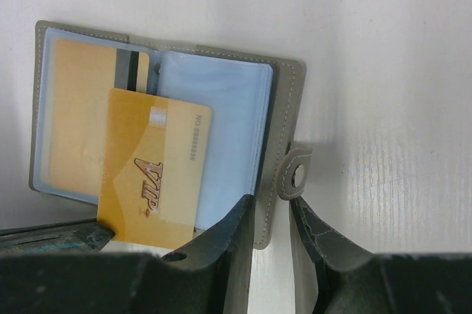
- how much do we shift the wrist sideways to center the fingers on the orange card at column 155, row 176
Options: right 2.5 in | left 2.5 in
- left 2.5 in
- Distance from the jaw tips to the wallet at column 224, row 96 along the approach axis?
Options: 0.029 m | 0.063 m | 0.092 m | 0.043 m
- 0.043 m
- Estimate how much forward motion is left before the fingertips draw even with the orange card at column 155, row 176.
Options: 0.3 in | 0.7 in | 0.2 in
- 0.7 in
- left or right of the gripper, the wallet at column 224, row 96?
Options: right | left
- left
